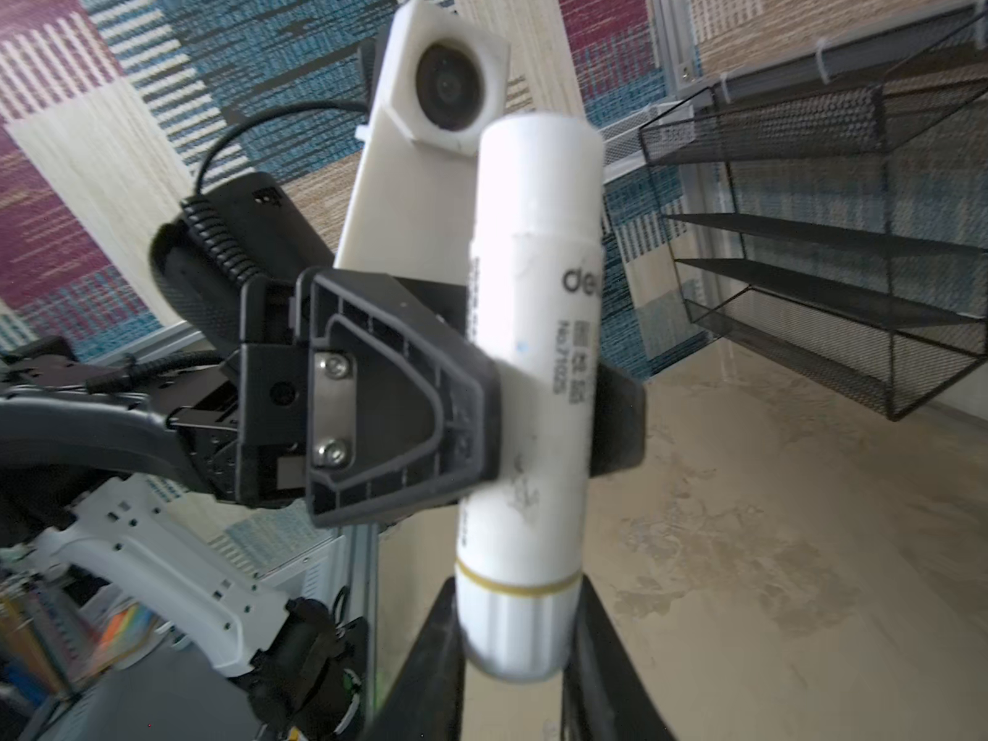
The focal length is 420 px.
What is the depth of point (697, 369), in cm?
72.2
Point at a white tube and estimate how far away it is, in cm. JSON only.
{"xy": [533, 192], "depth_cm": 6.8}
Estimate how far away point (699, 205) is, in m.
0.73
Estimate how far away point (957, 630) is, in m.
0.33
